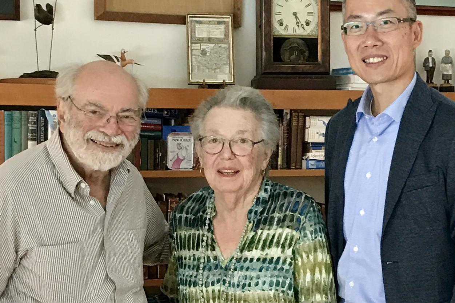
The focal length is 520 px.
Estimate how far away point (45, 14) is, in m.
2.25
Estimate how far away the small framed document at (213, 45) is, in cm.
241.6
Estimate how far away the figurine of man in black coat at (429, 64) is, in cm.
264.1
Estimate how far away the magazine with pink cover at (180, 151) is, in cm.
227.9
